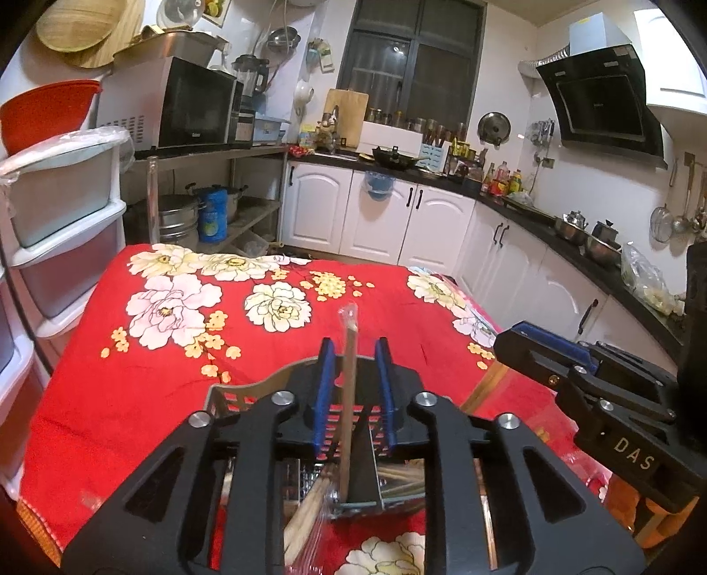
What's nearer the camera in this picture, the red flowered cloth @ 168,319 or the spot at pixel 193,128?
the red flowered cloth @ 168,319

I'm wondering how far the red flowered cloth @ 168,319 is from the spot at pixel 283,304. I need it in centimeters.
about 18.8 cm

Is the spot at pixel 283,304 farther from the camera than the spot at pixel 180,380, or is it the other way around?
the spot at pixel 283,304

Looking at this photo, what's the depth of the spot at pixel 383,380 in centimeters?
about 9.1 cm

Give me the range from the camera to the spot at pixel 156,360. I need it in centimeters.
about 27.7 cm

